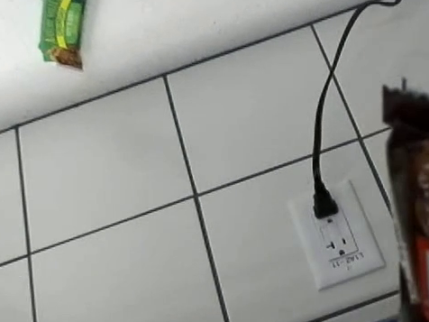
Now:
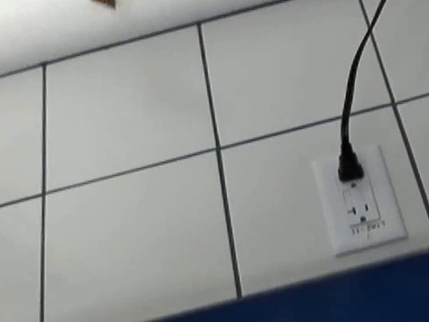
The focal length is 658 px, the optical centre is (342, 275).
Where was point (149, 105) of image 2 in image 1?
[123, 158]
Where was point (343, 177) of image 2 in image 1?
[319, 213]
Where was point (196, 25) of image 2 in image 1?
[161, 77]
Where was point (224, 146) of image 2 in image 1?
[201, 193]
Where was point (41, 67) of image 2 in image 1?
[13, 129]
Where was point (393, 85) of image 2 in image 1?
[358, 121]
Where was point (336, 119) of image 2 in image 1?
[307, 158]
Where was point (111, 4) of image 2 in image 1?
[78, 66]
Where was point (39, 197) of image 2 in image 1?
[24, 257]
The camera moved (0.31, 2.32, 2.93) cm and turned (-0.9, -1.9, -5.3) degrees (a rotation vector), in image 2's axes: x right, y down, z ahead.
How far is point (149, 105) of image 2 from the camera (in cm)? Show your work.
In image 1: (123, 158)
Lens distortion: small
Without the rotation = (123, 158) rotated by (0.9, 1.9, 5.3) degrees = (158, 130)
Parallax in y = 130 - 105 = 25 px
Pixels from centre = 130 - 275 = -145 px
Depth = (focal length × move down - pixels from centre × move ahead) / parallax = (658 × 2.32 - (-145) × 2.93) / 25 = (1526.56 - (-424.85)) / 25 = 1951.41 / 25 = 78.1 cm
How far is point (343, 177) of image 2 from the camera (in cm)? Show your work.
In image 1: (319, 213)
Lens distortion: small
Without the rotation = (319, 213) rotated by (0.9, 1.9, 5.3) degrees = (347, 202)
Parallax in y = 202 - 177 = 25 px
Pixels from centre = 202 - 275 = -73 px
Depth = (focal length × move down - pixels from centre × move ahead) / parallax = (658 × 2.32 - (-73) × 2.93) / 25 = (1526.56 - (-213.89)) / 25 = 1740.45 / 25 = 69.6 cm
